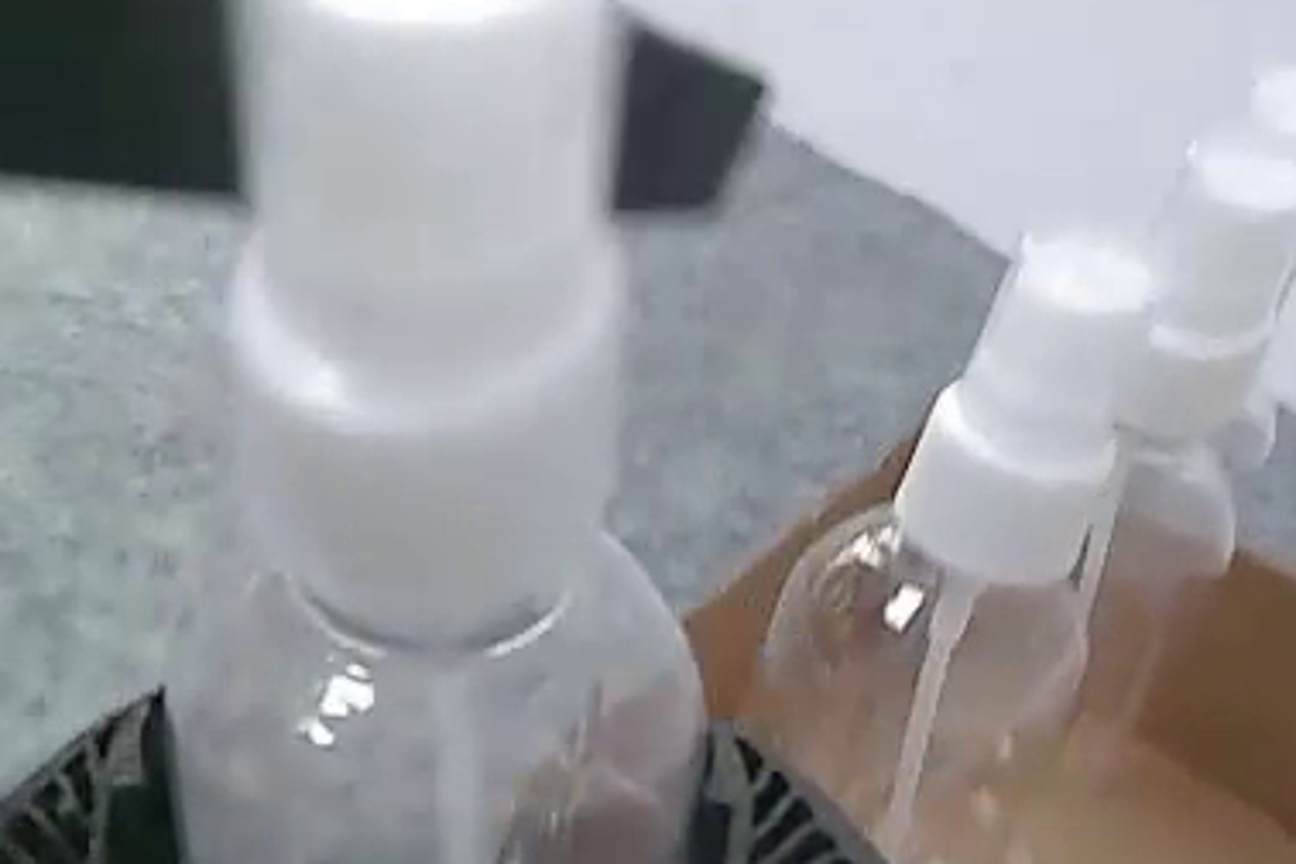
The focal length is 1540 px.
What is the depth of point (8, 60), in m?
0.086
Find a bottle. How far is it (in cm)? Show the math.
Pixel: (920, 673)
Edges: (830, 529), (1075, 592)
Size in pixels = sqrt((1075 - 830)^2 + (592 - 529)^2) = 253 px
Actual size ≈ 3.2 cm
Depth = focal length * actual size / size in pixels = 1540 * 3.2 / 253 = 19.5 cm
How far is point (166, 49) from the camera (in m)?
0.090
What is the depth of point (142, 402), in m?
0.360
